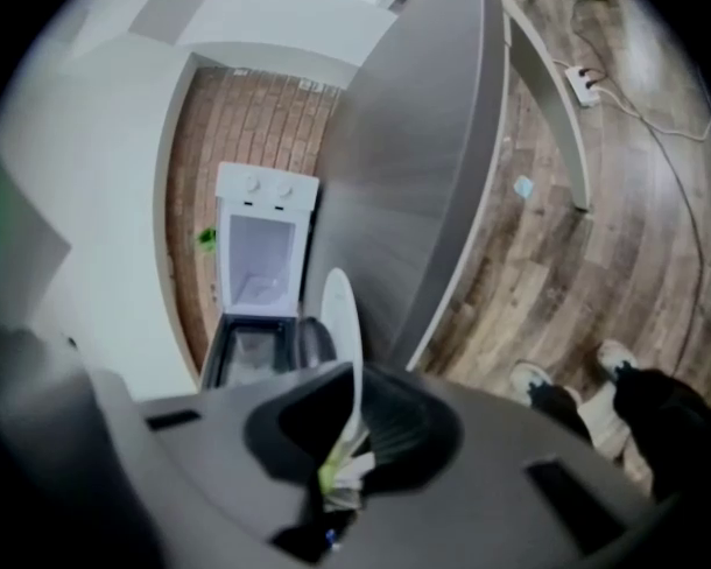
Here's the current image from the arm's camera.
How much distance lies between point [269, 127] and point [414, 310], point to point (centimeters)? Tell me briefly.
Going straight from point [269, 127] to point [414, 310] covers 92.8 cm.
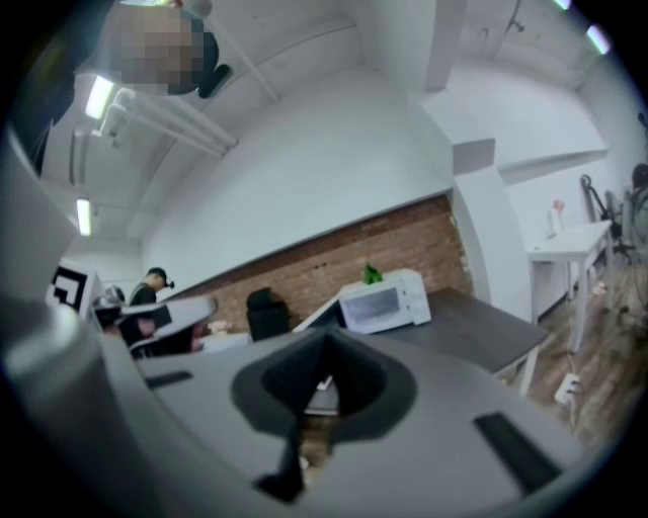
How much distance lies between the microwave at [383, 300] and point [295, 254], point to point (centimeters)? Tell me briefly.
Going straight from the microwave at [383, 300] to point [295, 254] covers 78.7 cm.
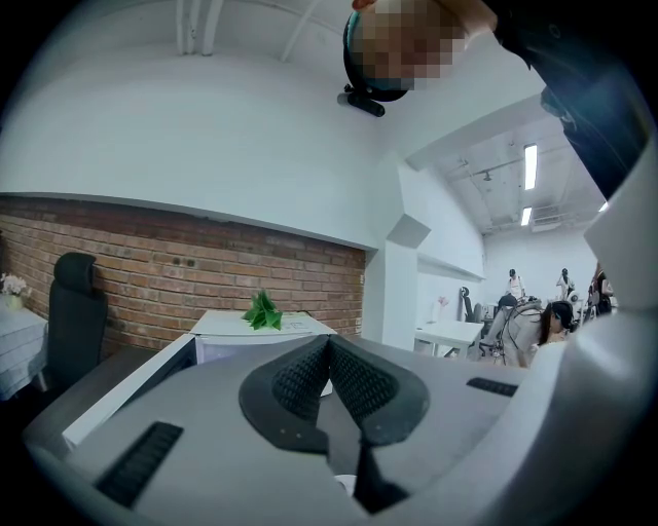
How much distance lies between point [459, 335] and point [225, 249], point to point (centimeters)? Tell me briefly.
Going straight from point [459, 335] to point [225, 249] covers 186.5 cm.
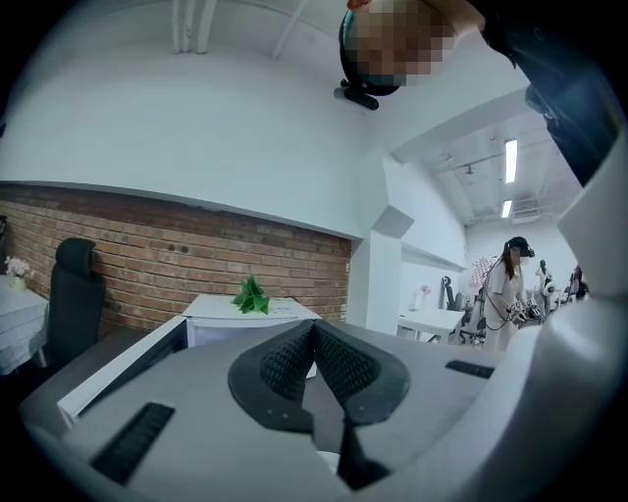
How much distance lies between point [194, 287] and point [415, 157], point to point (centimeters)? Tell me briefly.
Going straight from point [194, 287] to point [415, 157] covers 186.1 cm.
